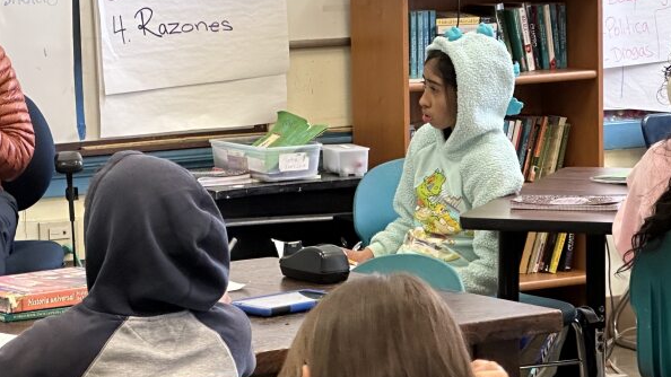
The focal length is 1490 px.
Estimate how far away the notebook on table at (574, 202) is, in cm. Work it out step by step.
Endpoints: (510, 202), (622, 202)
Actual span ≈ 28.4 cm
Span in pixels = 622 − 510 = 112 px
Depth = focal length × actual span / span in pixels = 1490 × 28.4 / 112 = 377.8 cm
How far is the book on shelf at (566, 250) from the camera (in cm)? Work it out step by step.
Endpoints: (566, 233), (563, 271)
Actual span ≈ 13.4 cm
Span in pixels = √((566 − 563)² + (271 − 233)²) = 38 px
Depth = focal length × actual span / span in pixels = 1490 × 13.4 / 38 = 525.4 cm
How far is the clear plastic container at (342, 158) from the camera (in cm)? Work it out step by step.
Endpoints: (321, 160), (368, 160)
Actual span ≈ 15.6 cm
Span in pixels = 368 − 321 = 47 px
Depth = focal length × actual span / span in pixels = 1490 × 15.6 / 47 = 494.6 cm
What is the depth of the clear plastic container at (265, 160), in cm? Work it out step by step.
Endpoints: (213, 159), (319, 162)
Actual span ≈ 34.5 cm
Span in pixels = √((319 − 213)² + (162 − 159)²) = 106 px
Depth = focal length × actual span / span in pixels = 1490 × 34.5 / 106 = 485.0 cm
